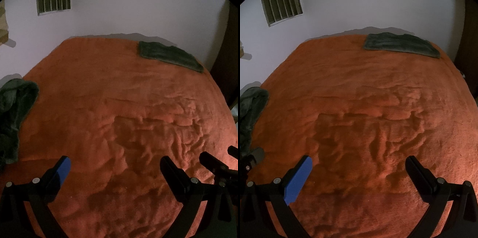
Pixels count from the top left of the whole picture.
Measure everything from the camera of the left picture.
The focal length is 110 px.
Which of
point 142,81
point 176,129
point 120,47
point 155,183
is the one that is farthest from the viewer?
point 120,47

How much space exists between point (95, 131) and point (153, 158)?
0.622 ft

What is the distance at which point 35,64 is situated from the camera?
62.5cm

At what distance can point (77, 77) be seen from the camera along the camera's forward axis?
494mm

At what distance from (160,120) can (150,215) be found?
31.0 centimetres

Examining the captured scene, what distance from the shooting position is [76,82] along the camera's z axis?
18.43 inches

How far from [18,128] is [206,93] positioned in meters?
0.947

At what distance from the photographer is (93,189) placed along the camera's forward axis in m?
0.243

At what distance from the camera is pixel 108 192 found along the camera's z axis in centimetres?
24.4

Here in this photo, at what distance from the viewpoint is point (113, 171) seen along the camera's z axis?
0.914 ft

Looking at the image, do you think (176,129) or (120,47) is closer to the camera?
(176,129)

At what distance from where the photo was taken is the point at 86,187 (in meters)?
0.245

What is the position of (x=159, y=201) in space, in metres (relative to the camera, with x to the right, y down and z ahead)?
(0.112, 0.216, 0.228)

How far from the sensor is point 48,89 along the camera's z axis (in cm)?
44.3

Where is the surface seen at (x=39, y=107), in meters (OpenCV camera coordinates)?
(-0.328, -0.052, 0.381)

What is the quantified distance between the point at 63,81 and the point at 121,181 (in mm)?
492

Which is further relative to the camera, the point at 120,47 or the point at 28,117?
the point at 120,47
